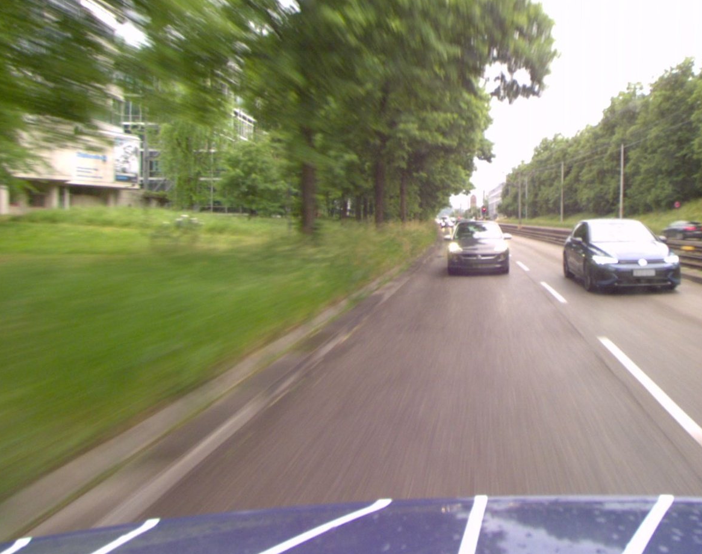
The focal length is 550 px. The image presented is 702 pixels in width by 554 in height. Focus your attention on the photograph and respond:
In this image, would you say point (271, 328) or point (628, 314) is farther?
point (628, 314)

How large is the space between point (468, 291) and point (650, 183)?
169 feet

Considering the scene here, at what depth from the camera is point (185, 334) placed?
5.45 meters

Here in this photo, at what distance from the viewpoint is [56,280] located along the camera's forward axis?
938 centimetres

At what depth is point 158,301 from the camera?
7621 mm

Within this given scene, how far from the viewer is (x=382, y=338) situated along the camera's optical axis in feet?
26.3

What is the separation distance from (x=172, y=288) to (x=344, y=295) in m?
2.48

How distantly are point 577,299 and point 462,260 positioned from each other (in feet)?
14.9

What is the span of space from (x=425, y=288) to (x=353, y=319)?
4717 mm

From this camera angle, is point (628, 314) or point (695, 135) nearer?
point (628, 314)

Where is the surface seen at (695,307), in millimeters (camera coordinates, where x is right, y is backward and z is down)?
(5934, -8453, 595)

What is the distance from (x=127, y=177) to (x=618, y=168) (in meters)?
54.4

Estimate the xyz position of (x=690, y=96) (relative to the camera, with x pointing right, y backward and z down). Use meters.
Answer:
(35.54, -49.62, -18.72)

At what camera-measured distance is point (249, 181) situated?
119ft

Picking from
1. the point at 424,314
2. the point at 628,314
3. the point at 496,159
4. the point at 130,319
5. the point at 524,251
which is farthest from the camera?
the point at 496,159

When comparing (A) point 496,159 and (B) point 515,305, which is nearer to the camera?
(B) point 515,305

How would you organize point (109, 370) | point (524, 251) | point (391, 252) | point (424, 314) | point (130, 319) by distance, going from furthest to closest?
point (524, 251) > point (391, 252) > point (424, 314) > point (130, 319) > point (109, 370)

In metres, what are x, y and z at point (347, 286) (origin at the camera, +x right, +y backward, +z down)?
(0.06, -9.95, 0.14)

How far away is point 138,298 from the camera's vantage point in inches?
315

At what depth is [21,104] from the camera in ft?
20.0

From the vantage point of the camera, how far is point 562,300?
10085 millimetres

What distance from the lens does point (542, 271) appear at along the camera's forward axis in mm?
15463

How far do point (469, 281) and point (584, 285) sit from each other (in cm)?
342
